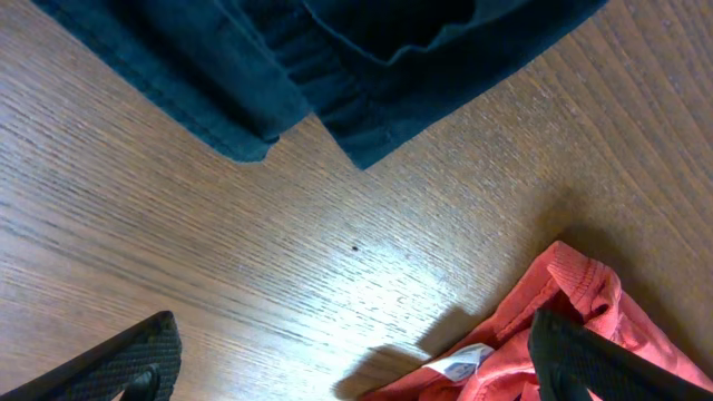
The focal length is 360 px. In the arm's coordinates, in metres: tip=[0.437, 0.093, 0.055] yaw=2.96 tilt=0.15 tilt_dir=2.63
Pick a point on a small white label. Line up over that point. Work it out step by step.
Small white label: pixel (457, 367)
Where the gripper would land: (333, 208)
Offset right in the picture ≈ 0.067 m
Offset up in the picture ≈ -0.105 m
Picture right, in the arm's axes = (cos(yaw), sin(yaw)) = (cos(2.96), sin(2.96)) = (-0.984, 0.181)
Picture up, in the arm's axes = (-sin(yaw), cos(yaw)) = (-0.181, -0.984)
Move = offset right * picture right + offset up * picture up = 0.067 * (-0.984, 0.181) + (-0.105) * (-0.181, -0.984) = (-0.047, 0.115) m
Target = tip + move = (0.437, 0.093) + (-0.047, 0.115) = (0.390, 0.208) m
Length of the move = sqrt((-0.047)^2 + 0.115^2) = 0.124 m
Already lined up (within 0.02 m)? 0.124 >= 0.02, so no
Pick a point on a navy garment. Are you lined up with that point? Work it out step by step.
Navy garment: pixel (241, 62)
Where the gripper would land: (333, 208)
Offset right in the picture ≈ -0.024 m
Offset up in the picture ≈ 0.063 m
Picture right, in the arm's axes = (cos(yaw), sin(yaw)) = (cos(2.96), sin(2.96)) = (-0.984, 0.181)
Picture up, in the arm's axes = (-sin(yaw), cos(yaw)) = (-0.181, -0.984)
Move = offset right * picture right + offset up * picture up = -0.024 * (-0.984, 0.181) + 0.063 * (-0.181, -0.984) = (0.012, -0.066) m
Target = tip + move = (0.437, 0.093) + (0.012, -0.066) = (0.449, 0.027) m
Length of the move = sqrt(0.012^2 + (-0.066)^2) = 0.067 m
Lined up (within 0.02 m)? 0.067 >= 0.02, so no
